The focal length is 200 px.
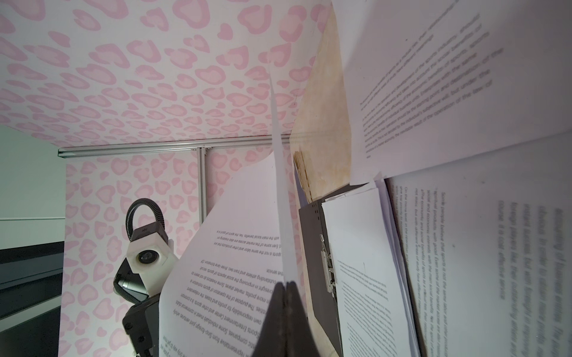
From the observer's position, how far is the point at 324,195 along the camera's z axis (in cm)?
43.3

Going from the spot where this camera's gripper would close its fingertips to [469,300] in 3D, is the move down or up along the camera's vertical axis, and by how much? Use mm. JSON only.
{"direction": "down", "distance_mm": 26}

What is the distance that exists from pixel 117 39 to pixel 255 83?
0.968ft

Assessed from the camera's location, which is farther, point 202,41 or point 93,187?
point 93,187

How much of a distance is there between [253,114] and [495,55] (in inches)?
25.99

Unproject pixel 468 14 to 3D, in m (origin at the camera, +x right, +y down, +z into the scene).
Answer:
(0.110, -0.093, 0.120)

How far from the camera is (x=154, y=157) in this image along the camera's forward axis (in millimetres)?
865

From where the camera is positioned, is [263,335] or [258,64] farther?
[258,64]

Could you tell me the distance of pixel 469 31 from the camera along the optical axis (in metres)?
0.120

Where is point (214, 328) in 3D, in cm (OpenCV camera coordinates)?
(-5.7, 11.4, 16.2)

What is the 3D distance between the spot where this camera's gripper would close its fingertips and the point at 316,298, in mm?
529

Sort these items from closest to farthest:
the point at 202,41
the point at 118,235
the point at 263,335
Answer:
the point at 263,335
the point at 202,41
the point at 118,235

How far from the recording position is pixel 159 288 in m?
0.254

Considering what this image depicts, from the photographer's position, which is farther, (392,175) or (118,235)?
(118,235)

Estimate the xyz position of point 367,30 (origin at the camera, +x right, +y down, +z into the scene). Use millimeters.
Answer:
(93, -157, 224)

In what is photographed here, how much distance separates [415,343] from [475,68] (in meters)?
0.216

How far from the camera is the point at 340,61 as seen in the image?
0.300 m

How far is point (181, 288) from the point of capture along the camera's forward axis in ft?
0.677

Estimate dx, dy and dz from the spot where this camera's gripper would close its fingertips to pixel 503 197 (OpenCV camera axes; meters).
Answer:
(0.122, -0.041, 0.015)

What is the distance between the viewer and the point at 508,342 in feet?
0.371

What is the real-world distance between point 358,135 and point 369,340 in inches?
10.30

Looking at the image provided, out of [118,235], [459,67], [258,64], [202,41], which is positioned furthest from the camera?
[118,235]

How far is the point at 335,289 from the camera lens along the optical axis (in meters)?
0.389

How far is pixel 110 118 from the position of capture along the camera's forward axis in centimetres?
65.3

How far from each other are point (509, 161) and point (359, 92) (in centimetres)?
17.6

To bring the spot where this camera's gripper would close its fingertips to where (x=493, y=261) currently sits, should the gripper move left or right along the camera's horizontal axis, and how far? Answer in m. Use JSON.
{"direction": "right", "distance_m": 0.124}

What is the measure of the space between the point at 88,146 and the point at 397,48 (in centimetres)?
111.0
